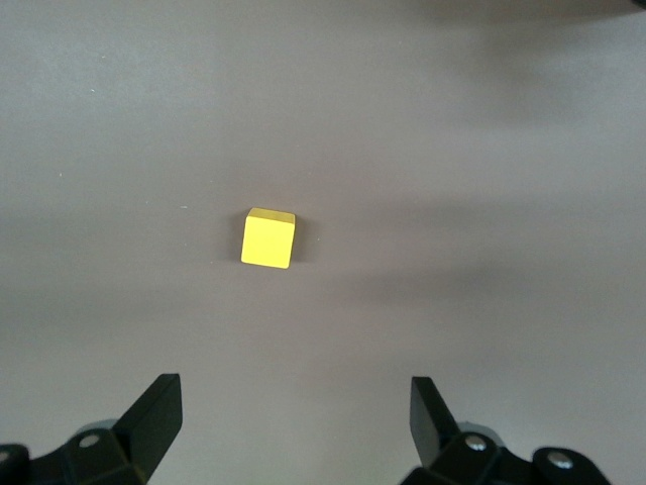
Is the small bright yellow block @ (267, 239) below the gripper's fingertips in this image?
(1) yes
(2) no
2
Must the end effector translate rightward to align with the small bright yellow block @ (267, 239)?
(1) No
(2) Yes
1
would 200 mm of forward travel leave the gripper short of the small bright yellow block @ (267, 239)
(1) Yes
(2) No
1
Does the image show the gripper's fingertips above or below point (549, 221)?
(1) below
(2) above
1
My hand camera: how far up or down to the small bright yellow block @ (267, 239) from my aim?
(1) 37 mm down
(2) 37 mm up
2
